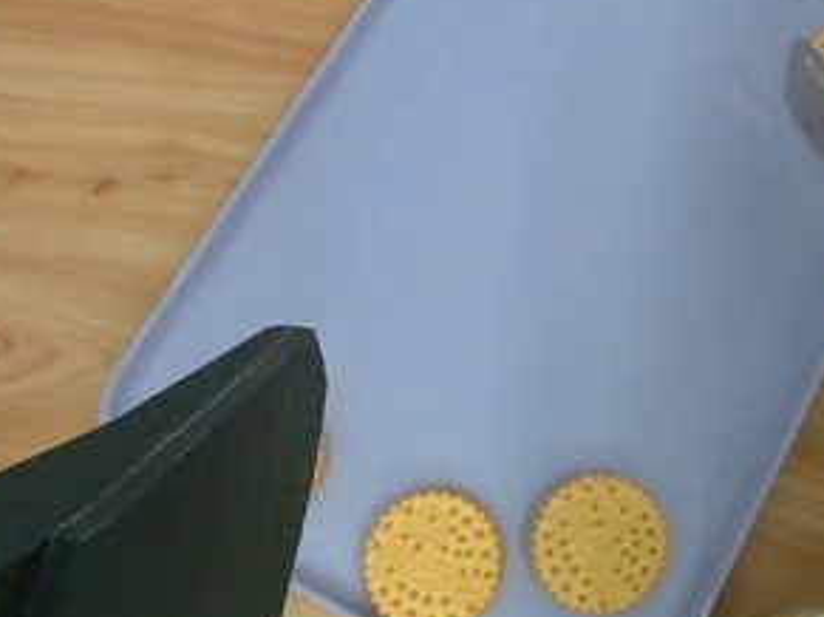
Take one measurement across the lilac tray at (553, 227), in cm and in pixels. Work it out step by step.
Real size ≈ 22.4 cm
Edges: (275, 130), (803, 411)
Size in pixels = √((803 − 275)² + (411 − 130)²) = 598 px
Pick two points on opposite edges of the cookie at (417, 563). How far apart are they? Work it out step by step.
Real size ≈ 4.6 cm
Edges: (363, 563), (499, 563)
Size in pixels = 499 − 363 = 136 px
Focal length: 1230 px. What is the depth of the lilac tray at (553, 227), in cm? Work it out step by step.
Distance from the camera = focal length × real size / size in pixels = 1230 × 22.4 / 598 = 46.1 cm
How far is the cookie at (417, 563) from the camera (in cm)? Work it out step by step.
Distance from the camera = focal length × real size / size in pixels = 1230 × 4.6 / 136 = 41.6 cm
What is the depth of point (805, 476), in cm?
45.1
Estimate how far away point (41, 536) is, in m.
0.083
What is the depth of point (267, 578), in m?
0.129
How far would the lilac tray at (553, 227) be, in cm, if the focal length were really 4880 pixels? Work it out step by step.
Distance from the camera = focal length × real size / size in pixels = 4880 × 22.4 / 598 = 182.8 cm
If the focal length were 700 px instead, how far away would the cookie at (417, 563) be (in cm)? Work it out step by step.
Distance from the camera = focal length × real size / size in pixels = 700 × 4.6 / 136 = 23.7 cm
